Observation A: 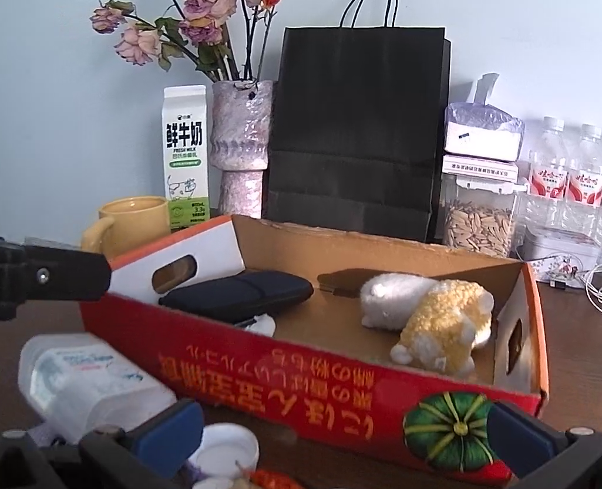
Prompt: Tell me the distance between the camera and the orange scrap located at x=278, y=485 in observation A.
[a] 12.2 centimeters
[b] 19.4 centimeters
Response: b

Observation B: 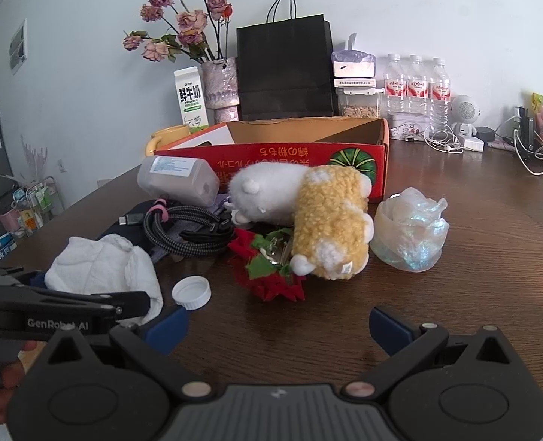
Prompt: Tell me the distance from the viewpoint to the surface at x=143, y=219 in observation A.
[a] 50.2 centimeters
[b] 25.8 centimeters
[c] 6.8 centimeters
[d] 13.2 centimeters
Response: a

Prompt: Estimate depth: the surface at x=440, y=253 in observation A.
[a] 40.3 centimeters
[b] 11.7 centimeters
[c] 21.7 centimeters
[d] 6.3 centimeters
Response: a

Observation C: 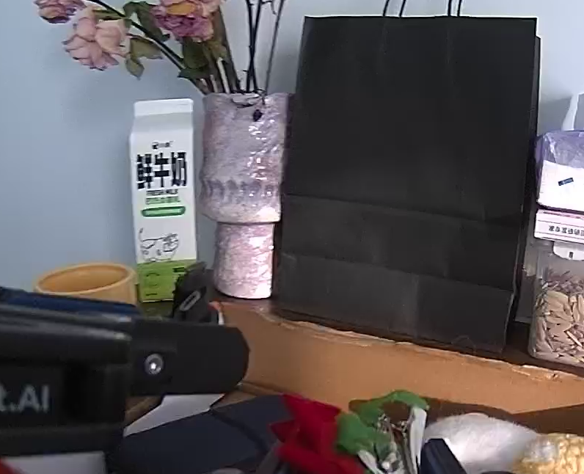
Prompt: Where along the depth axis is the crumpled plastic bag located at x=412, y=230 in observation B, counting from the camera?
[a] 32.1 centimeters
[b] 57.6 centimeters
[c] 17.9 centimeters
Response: c

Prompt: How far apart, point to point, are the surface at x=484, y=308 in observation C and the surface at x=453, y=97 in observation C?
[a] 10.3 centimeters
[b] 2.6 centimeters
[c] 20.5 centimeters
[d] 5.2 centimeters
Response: c

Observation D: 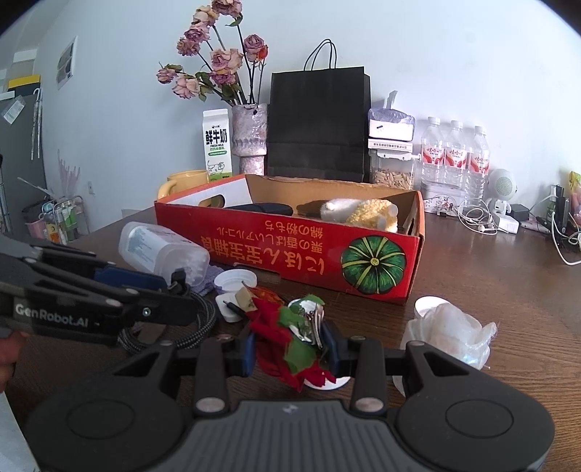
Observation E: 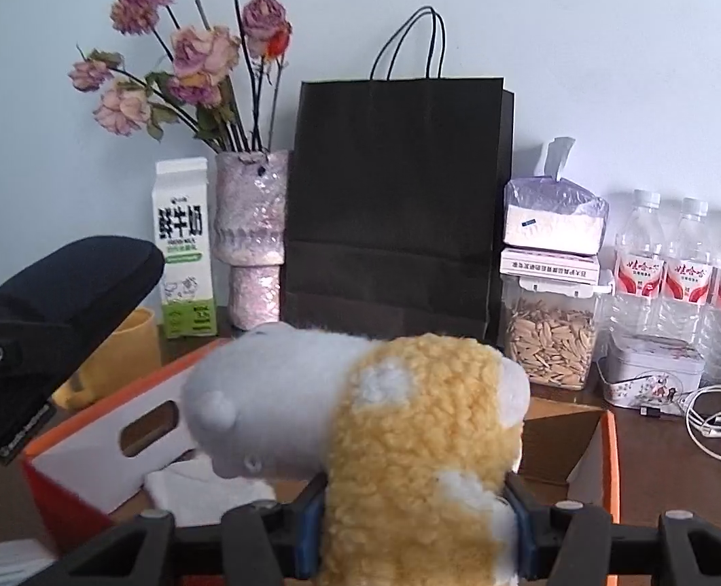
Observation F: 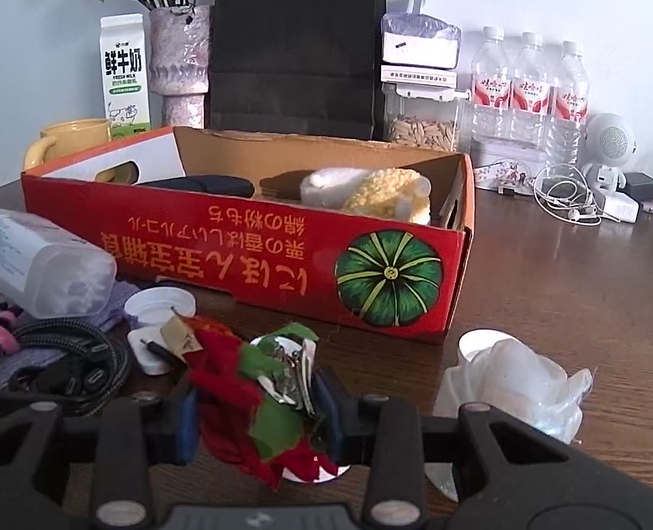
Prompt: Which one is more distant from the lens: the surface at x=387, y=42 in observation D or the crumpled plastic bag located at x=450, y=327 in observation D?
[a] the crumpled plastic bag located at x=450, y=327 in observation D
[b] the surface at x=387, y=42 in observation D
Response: b

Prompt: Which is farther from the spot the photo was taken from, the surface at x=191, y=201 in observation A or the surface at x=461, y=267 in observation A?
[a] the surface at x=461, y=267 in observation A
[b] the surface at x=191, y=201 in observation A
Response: b

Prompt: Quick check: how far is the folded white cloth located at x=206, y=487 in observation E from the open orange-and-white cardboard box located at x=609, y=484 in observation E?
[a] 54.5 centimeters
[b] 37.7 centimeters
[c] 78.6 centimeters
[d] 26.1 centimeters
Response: d

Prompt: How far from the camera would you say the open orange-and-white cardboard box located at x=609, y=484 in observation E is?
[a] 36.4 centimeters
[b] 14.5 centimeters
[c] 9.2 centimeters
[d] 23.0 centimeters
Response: d

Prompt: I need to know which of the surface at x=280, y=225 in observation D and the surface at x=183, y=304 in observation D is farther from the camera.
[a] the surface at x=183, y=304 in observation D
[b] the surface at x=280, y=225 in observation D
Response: b

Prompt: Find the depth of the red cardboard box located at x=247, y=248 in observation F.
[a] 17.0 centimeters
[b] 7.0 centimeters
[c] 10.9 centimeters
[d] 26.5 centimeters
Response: d

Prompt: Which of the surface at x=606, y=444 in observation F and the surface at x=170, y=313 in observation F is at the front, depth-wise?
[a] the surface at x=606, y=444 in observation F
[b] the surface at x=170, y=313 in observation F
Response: a

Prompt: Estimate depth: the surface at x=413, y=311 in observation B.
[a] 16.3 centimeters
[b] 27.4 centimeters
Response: a

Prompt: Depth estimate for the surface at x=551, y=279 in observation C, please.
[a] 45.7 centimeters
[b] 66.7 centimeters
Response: a

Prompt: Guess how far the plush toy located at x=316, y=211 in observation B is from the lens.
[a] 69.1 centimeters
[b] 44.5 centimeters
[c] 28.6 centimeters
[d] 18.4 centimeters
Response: d

